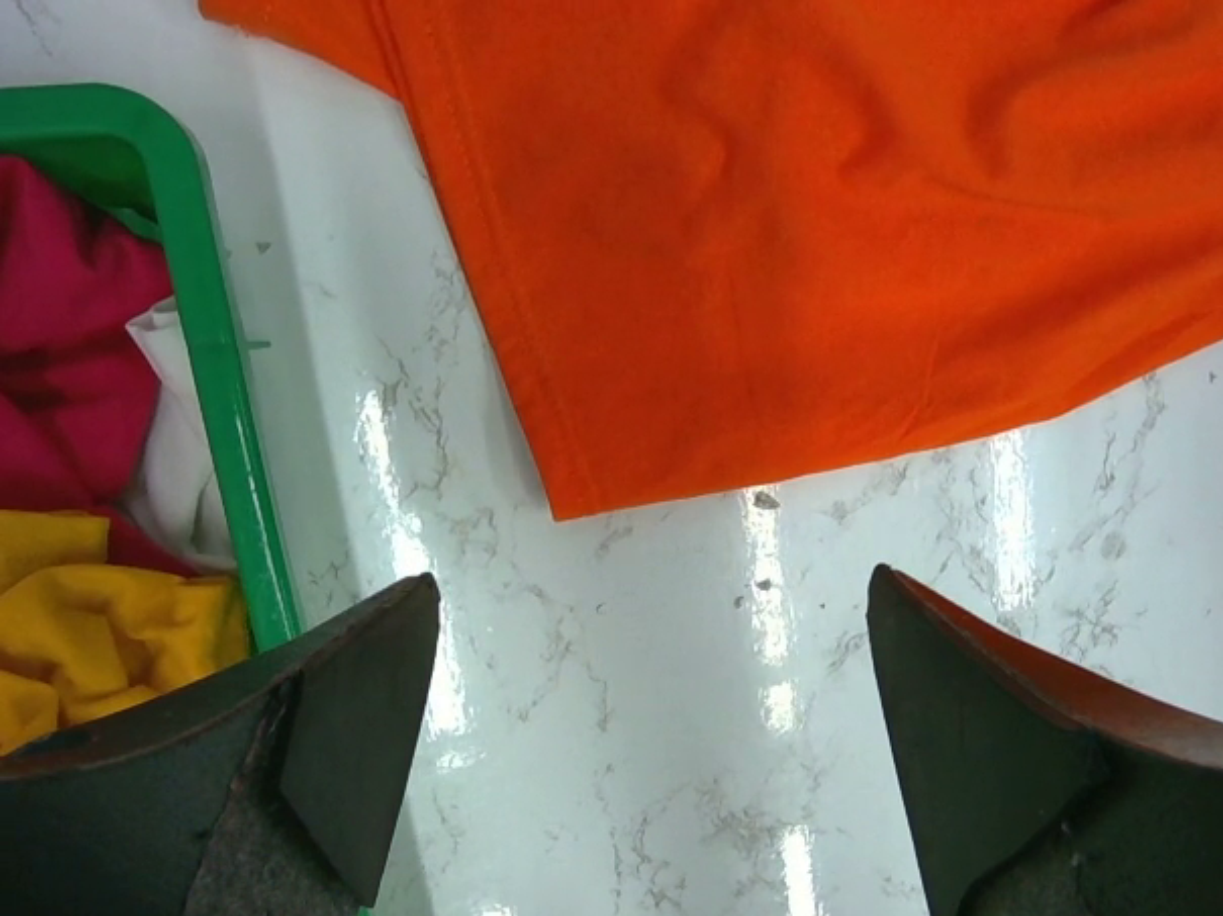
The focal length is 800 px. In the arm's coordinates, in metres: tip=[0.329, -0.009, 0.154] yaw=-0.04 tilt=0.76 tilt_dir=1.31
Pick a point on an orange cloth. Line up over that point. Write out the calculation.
Orange cloth: pixel (775, 237)
Spot straight below the gripper: (578, 489)
Error right in the image ≈ 0.069 m
Error up in the image ≈ 0.086 m
Image right, in the arm's axes = (cos(yaw), sin(yaw)) = (cos(-0.04), sin(-0.04)) = (0.999, -0.040)
Image up, in the arm's axes = (-sin(yaw), cos(yaw)) = (0.040, 0.999)
Move = error right × image right + error up × image up = 0.069 × (0.999, -0.040) + 0.086 × (0.040, 0.999) = (0.072, 0.083) m
Target = tip + move = (0.329, -0.009) + (0.072, 0.083) = (0.401, 0.074) m
Distance to move = √(0.072² + 0.083²) = 0.110 m
Already lined up (within 0.02 m)? 0.110 ≥ 0.02, so no
